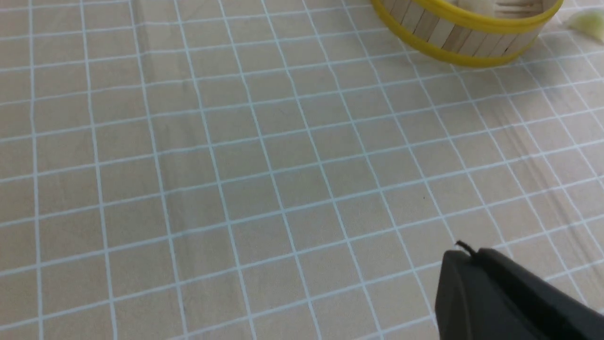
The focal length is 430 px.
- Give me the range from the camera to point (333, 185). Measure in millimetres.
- About 399 millimetres from the camera.
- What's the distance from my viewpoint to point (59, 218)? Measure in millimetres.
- The depth is 338 millimetres.
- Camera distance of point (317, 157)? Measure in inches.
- About 16.2 inches.
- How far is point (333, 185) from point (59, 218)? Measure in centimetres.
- About 23.0 centimetres, straight-line.
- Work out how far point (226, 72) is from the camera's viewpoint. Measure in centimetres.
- Around 44.1 centimetres.
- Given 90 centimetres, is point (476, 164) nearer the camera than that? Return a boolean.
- true
